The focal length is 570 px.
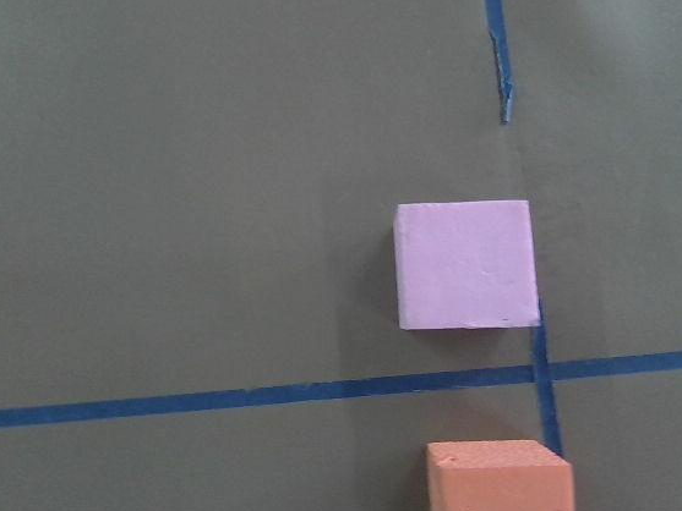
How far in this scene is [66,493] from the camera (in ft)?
1.060

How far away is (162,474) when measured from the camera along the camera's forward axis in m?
0.321

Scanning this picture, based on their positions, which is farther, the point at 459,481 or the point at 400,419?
the point at 400,419

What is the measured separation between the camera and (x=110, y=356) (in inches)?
13.02

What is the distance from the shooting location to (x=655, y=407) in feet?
1.015

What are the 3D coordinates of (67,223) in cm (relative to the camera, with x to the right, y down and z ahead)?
(-16.1, -1.9, 34.1)

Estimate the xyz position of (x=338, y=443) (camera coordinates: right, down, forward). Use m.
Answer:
(-0.001, 0.105, 0.317)

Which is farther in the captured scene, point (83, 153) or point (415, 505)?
point (83, 153)

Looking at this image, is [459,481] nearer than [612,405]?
Yes

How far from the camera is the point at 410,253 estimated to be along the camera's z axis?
26.8cm

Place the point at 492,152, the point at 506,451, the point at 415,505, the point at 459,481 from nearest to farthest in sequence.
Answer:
the point at 459,481 → the point at 506,451 → the point at 415,505 → the point at 492,152

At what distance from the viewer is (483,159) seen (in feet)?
1.088

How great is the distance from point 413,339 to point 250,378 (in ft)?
0.312

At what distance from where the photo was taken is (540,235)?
325 millimetres

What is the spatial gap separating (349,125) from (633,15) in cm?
18.5

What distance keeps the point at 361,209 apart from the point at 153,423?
0.170 metres

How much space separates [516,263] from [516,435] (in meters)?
0.109

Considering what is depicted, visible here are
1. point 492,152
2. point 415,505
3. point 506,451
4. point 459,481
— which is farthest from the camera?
point 492,152

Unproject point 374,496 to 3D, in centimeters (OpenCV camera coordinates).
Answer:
(1.8, 13.3, 31.3)

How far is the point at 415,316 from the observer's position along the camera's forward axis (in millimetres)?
264

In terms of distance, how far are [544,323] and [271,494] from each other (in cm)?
18.0

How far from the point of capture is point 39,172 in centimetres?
34.6

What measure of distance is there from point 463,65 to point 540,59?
0.152 ft
